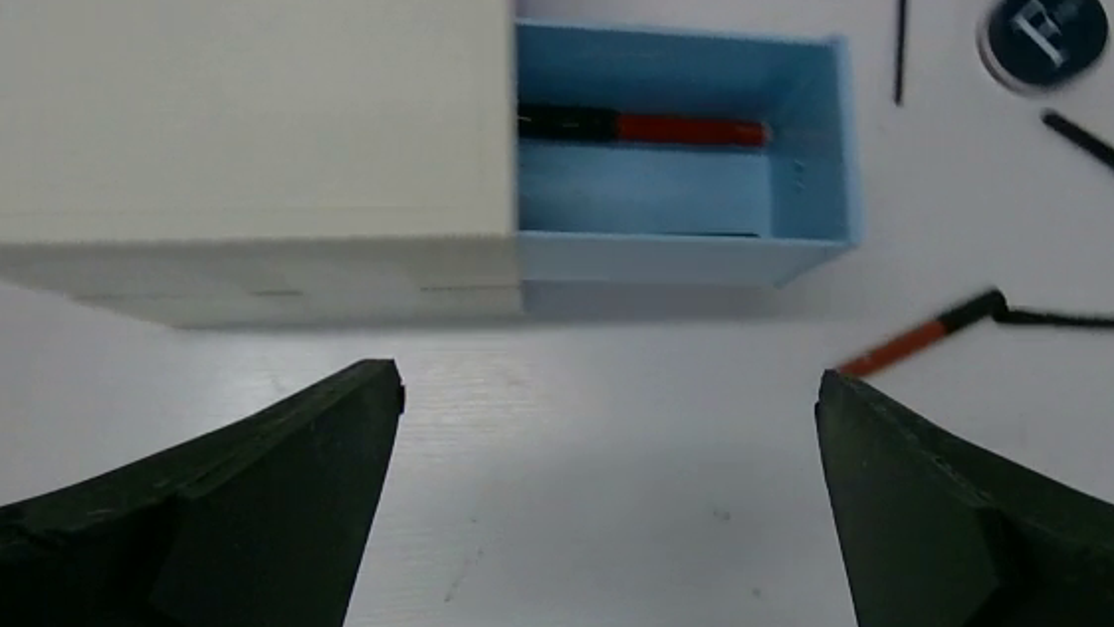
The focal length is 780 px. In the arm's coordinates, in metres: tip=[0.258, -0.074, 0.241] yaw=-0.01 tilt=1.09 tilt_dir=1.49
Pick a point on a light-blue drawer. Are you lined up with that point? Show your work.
Light-blue drawer: at (609, 211)
Where the gripper would land if lowered vertically: (562, 428)
Gap right in the picture ≈ 0.013 m
Gap up in the picture ≈ 0.082 m
Picture right, in the arm's axes = (cos(yaw), sin(yaw)) = (cos(-0.01), sin(-0.01)) = (1.000, -0.010)
Picture up, in the arm's axes = (-sin(yaw), cos(yaw)) = (0.010, 1.000)
Move = gap right × picture right + gap up × picture up = 0.013 × (1.000, -0.010) + 0.082 × (0.010, 1.000) = (0.014, 0.082) m
New position = tip + move = (0.258, -0.074) + (0.014, 0.082) = (0.272, 0.008) m
Distance to move = √(0.014² + 0.082²) = 0.083 m
Lined up (within 0.02 m)? 0.083 ≥ 0.02, so no
